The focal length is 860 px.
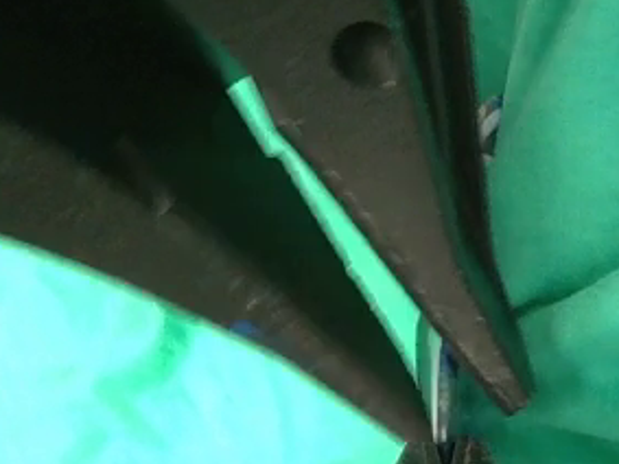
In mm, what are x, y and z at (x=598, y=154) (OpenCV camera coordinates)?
(57, -16, 168)

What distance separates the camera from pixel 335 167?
0.116 m

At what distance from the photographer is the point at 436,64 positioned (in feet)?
0.459

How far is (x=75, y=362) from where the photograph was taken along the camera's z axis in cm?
33.0

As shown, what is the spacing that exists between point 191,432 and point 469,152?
0.584 ft

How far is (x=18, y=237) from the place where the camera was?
118 millimetres

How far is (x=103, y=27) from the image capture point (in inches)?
4.86

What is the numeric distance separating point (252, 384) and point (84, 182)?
171 mm

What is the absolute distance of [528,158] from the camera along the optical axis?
0.177 m

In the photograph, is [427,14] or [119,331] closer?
[427,14]

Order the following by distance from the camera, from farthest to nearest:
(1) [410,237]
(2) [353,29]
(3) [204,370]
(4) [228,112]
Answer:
(3) [204,370]
(4) [228,112]
(1) [410,237]
(2) [353,29]

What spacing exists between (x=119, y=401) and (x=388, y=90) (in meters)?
0.232

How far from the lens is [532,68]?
0.596ft

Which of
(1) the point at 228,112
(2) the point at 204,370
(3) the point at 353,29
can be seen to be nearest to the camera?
(3) the point at 353,29

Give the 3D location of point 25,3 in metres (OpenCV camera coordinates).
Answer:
(-0.033, -0.027, 0.113)

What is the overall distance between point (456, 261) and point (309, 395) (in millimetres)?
137

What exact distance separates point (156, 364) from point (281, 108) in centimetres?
20.7

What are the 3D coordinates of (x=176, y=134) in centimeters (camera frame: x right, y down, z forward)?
(-1.9, -1.4, 13.3)

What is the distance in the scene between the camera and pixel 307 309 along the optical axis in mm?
138

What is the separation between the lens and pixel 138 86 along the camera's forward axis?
134 mm

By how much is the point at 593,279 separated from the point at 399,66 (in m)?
0.078

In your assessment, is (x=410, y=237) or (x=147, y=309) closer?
(x=410, y=237)

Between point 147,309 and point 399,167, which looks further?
point 147,309
